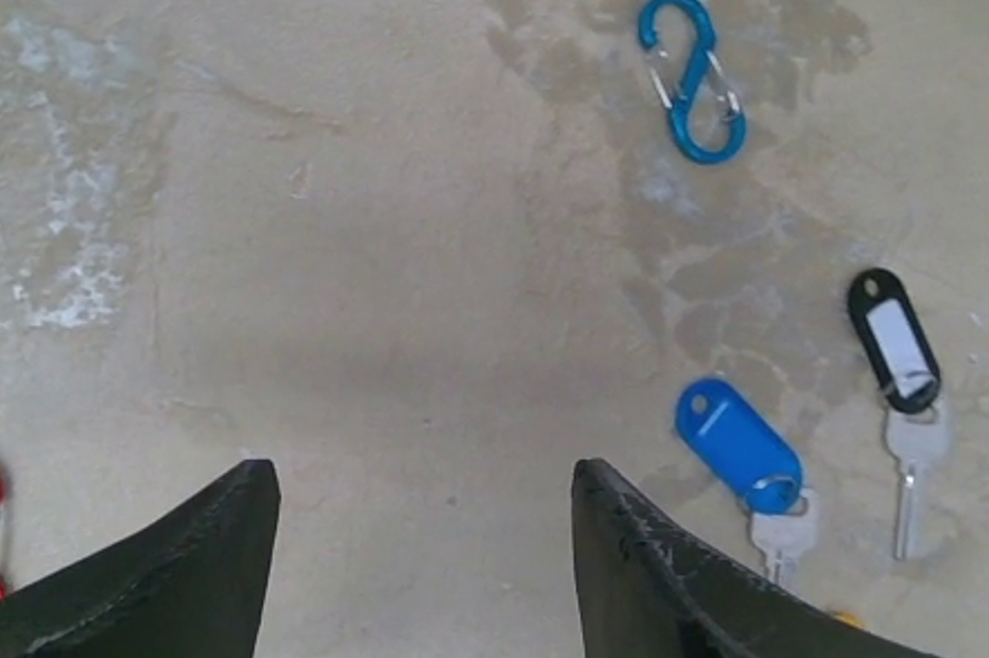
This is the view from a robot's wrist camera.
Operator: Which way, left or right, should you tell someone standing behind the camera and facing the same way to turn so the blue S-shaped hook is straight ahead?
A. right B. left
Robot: A
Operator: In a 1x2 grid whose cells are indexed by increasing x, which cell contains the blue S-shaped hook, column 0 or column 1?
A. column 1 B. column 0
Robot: A
